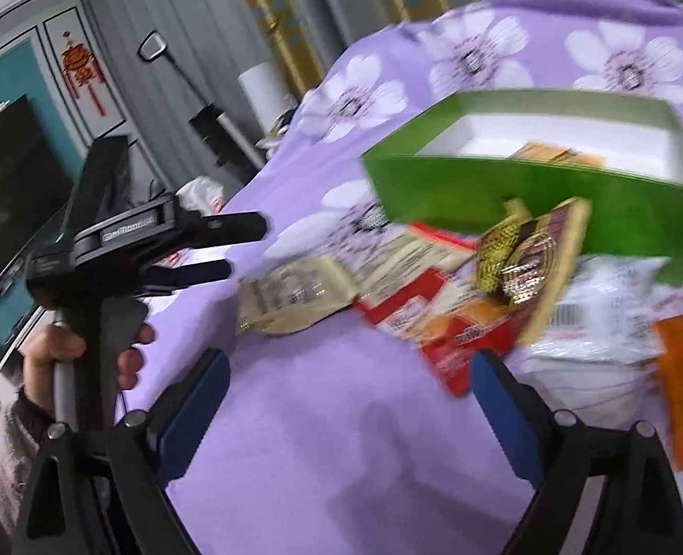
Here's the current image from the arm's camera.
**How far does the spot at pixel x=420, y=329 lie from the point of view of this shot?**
17.7 cm

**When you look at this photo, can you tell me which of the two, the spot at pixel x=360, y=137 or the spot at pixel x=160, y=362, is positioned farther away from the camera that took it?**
the spot at pixel x=360, y=137

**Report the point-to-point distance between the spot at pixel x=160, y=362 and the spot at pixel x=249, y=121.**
143.0 cm

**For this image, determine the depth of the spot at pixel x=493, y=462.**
11.4 cm

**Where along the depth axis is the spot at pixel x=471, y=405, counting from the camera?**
14.1 cm

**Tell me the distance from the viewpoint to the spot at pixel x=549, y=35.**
32.8 cm

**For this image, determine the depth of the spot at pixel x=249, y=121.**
138.9 cm

